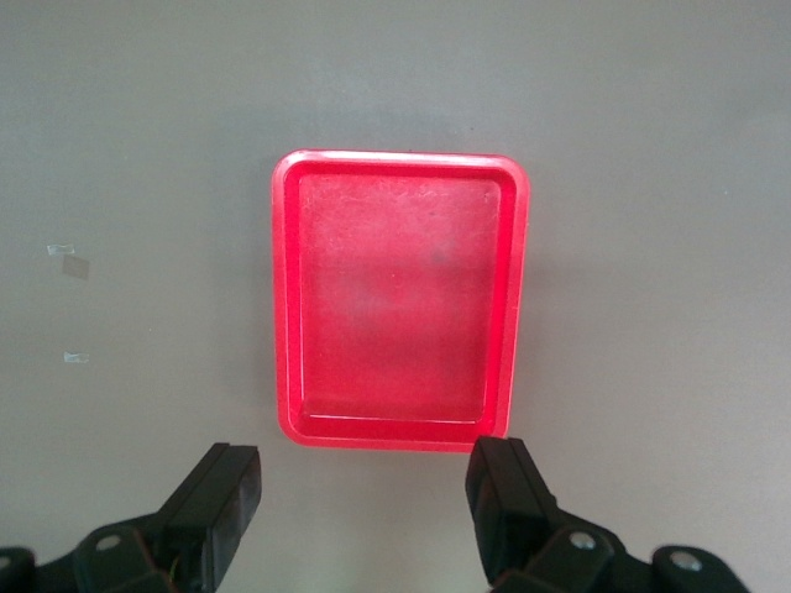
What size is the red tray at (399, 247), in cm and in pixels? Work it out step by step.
True span ≈ 33.3 cm
Edges: (392, 449), (401, 153)
Span in the image = √((401 − 392)² + (449 − 153)²) = 296 px
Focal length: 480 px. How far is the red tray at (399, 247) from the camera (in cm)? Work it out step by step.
Distance = focal length × true span ÷ span in the image = 480 × 33.3 ÷ 296 = 54.0 cm
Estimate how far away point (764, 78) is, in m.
0.48
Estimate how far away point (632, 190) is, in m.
0.51
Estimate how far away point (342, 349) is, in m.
0.56
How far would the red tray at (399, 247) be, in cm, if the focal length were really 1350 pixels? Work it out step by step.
Distance = focal length × true span ÷ span in the image = 1350 × 33.3 ÷ 296 = 151.9 cm
